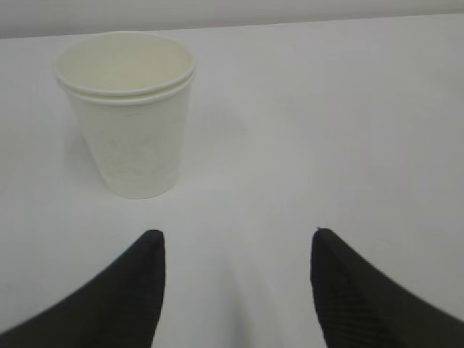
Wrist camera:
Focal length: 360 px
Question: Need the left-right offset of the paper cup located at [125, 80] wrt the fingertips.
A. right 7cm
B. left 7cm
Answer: B.

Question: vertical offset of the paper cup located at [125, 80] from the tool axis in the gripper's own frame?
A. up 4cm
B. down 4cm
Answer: A.

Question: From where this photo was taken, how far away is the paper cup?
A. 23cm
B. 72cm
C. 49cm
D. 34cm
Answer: A.

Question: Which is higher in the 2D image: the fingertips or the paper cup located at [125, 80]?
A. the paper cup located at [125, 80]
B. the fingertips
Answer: A.

